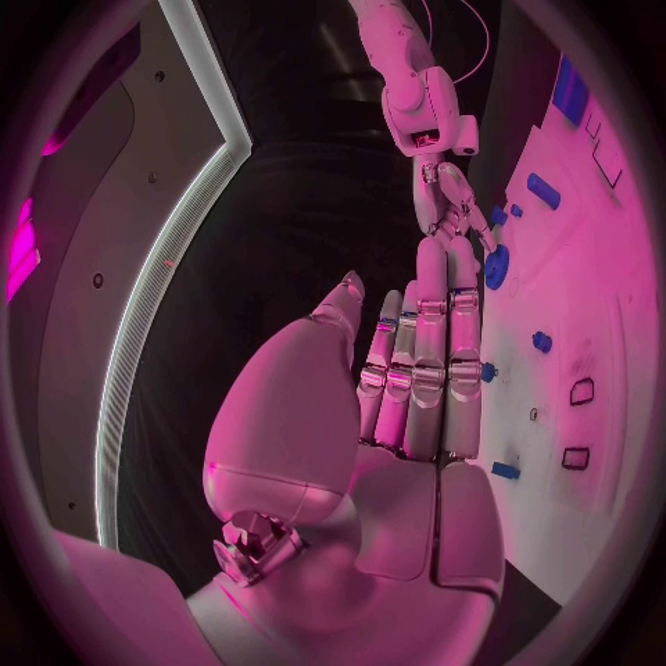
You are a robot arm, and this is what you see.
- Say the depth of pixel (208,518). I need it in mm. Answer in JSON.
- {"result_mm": 568}
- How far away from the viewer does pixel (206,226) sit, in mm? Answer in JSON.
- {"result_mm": 1038}
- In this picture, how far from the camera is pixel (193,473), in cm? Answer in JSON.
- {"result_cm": 64.6}
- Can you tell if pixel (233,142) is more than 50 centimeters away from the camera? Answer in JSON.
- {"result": true}
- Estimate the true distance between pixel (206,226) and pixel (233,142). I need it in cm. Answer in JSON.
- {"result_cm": 60.6}
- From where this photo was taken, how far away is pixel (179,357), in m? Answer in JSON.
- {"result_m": 0.815}
